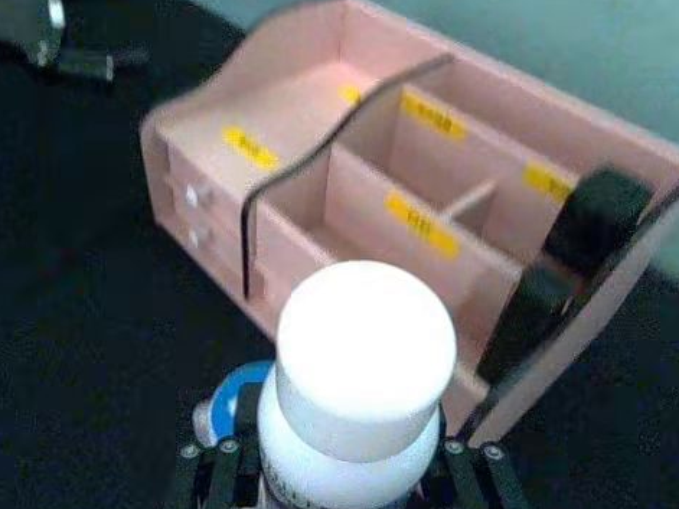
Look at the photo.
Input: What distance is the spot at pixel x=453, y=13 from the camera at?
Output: 47.4 centimeters
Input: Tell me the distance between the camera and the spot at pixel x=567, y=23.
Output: 41.3 centimeters
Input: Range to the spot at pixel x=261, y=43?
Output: 39.6 centimeters
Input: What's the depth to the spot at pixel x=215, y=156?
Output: 35.7 centimeters
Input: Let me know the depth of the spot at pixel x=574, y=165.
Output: 35.1 centimeters
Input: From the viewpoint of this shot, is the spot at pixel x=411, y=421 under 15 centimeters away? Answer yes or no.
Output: yes
